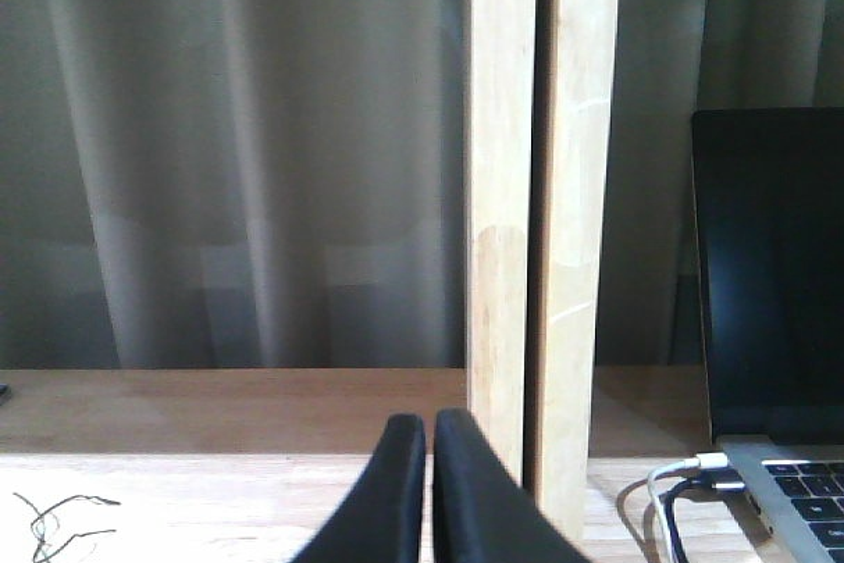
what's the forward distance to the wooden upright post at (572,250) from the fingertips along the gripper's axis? 5.2 inches
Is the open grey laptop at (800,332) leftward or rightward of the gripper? Right
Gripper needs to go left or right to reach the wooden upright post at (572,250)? Right
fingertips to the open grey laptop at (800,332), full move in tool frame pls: 9.6 inches right, 4.7 inches down, 11.9 inches forward
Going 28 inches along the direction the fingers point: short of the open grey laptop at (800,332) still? No
